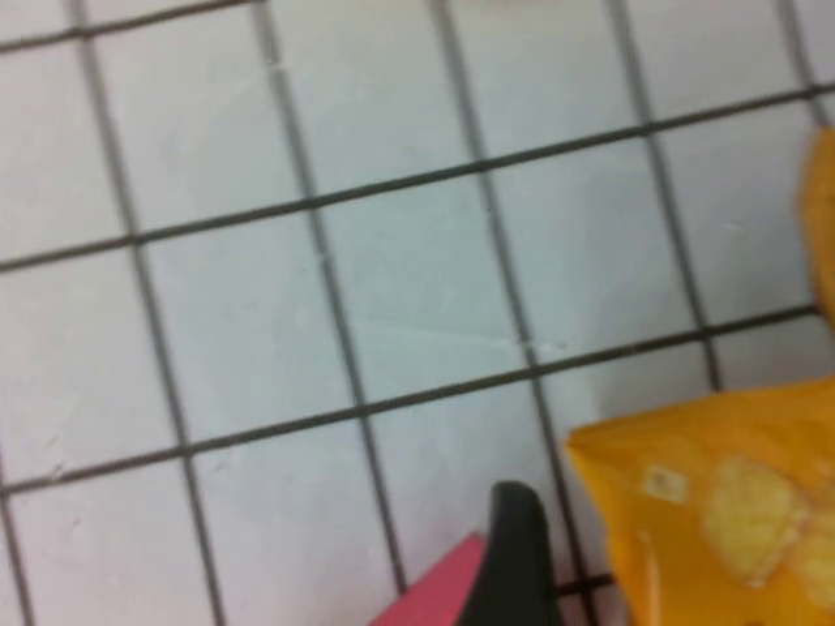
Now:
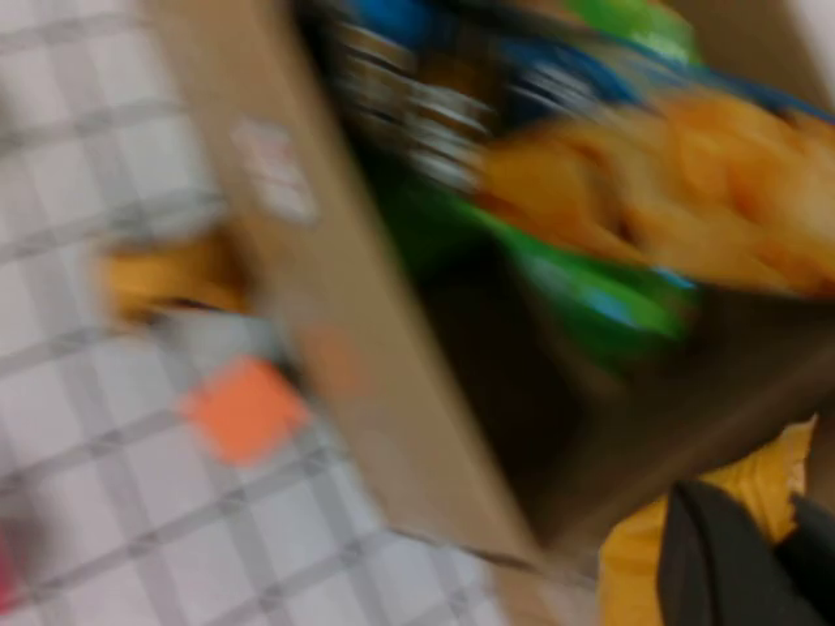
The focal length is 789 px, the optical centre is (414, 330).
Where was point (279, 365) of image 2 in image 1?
out of view
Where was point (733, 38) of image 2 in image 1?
out of view
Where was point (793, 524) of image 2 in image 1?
on the gripper
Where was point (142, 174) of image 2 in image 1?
out of view
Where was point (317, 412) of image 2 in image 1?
out of view
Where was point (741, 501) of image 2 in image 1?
on the gripper
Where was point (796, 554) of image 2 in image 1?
on the gripper
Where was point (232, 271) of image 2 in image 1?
out of view
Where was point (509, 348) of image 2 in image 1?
out of view
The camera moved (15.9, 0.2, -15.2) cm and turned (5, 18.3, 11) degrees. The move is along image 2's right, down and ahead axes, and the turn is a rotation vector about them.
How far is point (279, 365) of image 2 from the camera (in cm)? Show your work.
Same point in image 1: out of view, so can't triangulate
Depth by eye ≈ 37.6 cm
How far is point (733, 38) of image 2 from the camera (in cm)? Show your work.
Same point in image 1: out of view, so can't triangulate
Depth by eye ≈ 33.7 cm
